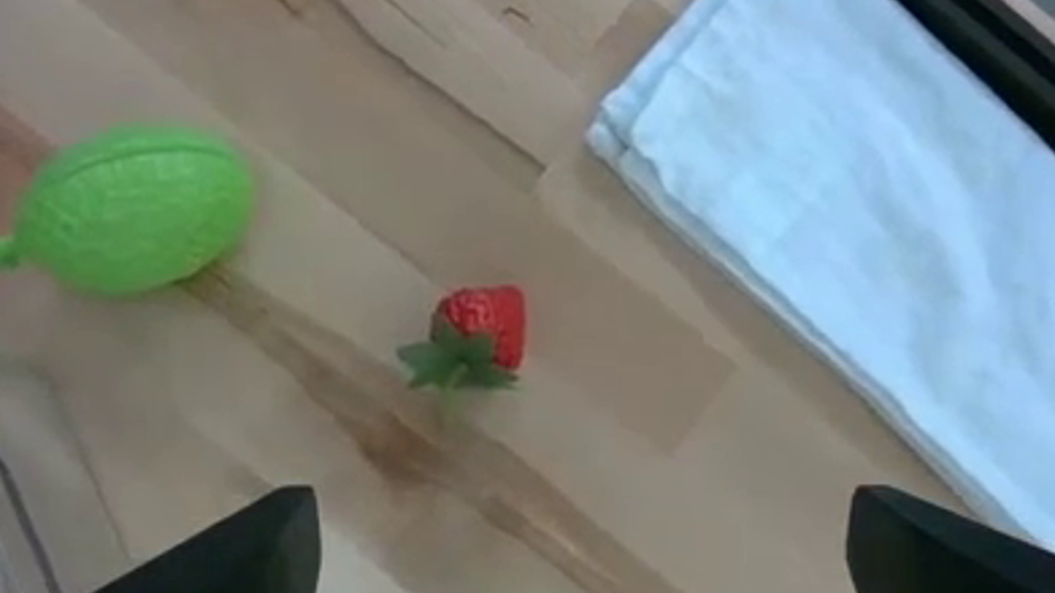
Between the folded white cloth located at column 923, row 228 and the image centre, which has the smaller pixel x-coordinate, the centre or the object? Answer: the centre
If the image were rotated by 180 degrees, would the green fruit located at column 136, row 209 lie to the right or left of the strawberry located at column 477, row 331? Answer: right
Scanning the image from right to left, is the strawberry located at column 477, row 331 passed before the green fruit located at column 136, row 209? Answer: yes
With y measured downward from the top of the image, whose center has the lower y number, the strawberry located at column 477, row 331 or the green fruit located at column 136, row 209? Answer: the green fruit
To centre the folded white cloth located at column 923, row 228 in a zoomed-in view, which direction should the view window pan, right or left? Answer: right
